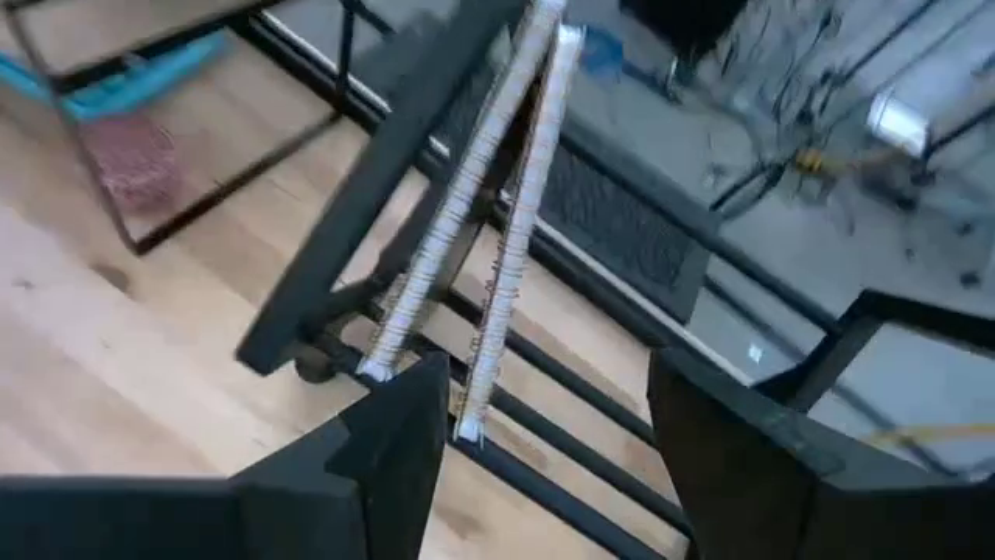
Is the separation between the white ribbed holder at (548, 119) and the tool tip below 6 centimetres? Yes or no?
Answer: no
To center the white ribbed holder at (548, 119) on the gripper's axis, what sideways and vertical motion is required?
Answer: right: 0.7 centimetres, then up: 4.7 centimetres
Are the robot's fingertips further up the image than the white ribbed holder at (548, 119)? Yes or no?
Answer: no
